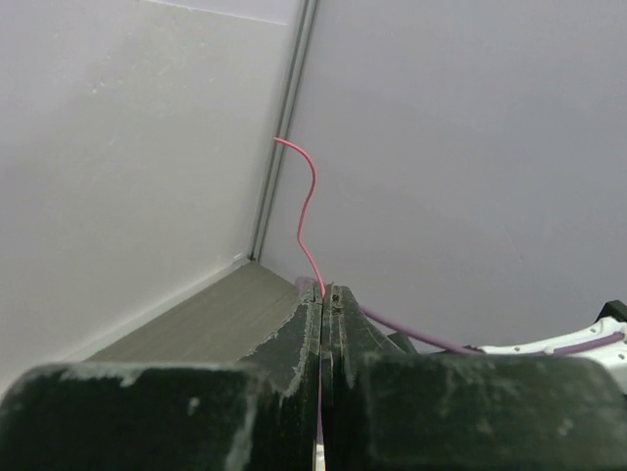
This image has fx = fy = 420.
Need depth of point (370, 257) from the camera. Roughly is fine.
998 mm
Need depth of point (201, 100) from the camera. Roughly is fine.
760 mm
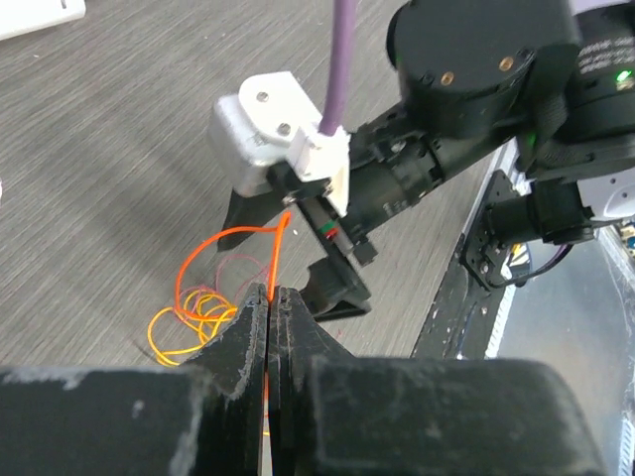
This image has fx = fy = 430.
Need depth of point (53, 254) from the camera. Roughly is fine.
279 mm
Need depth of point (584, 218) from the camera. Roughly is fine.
511 mm
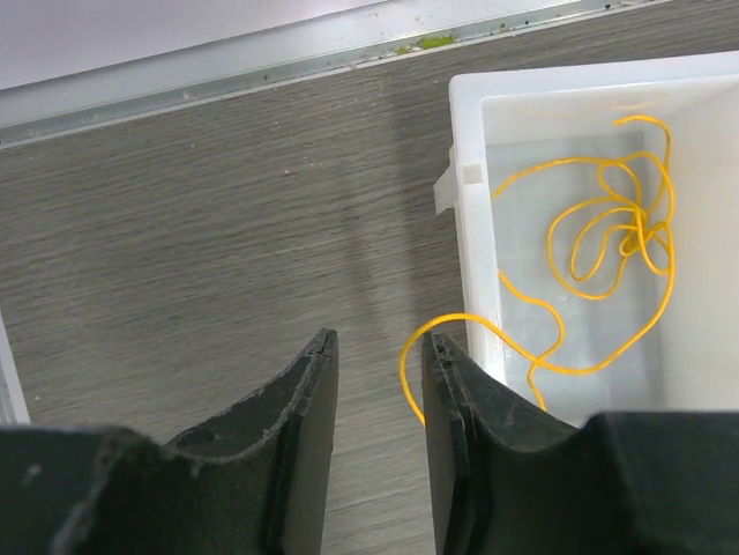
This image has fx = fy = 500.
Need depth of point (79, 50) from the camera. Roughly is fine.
255 mm
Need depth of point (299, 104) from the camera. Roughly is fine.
251 mm
